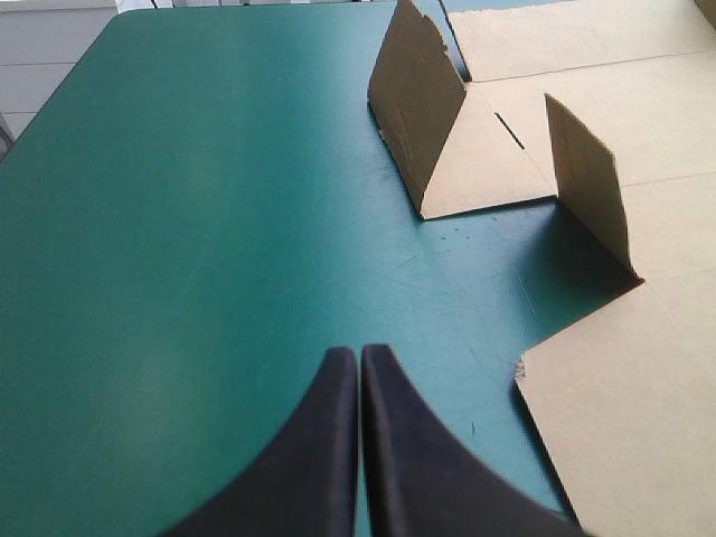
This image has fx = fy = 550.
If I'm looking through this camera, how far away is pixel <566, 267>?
0.355 m, roughly.

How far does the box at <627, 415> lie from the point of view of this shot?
It's 0.280 m away.

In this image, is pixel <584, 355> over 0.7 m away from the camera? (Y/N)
N

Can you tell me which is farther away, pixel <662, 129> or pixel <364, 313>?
Pixel <662, 129>, I'd say.

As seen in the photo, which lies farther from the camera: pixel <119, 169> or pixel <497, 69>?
Looks like pixel <497, 69>.

